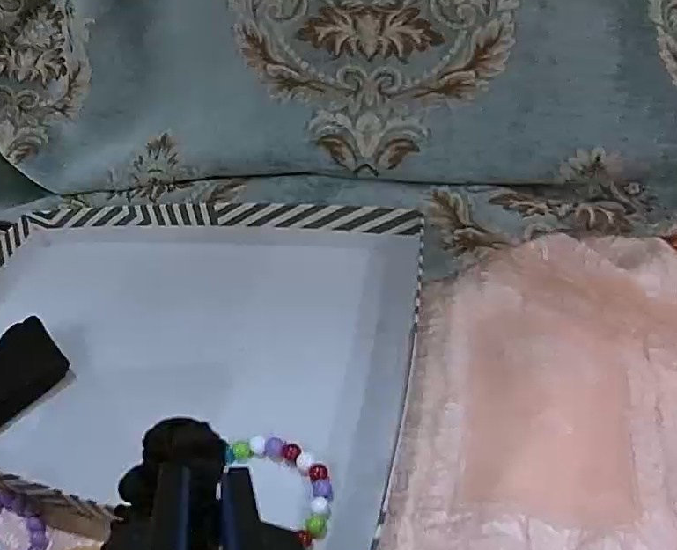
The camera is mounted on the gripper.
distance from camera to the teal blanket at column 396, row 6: 349 millimetres
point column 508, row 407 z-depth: 272 millimetres
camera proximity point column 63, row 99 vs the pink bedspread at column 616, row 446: The pink bedspread at column 616, row 446
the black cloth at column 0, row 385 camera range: 279 millimetres
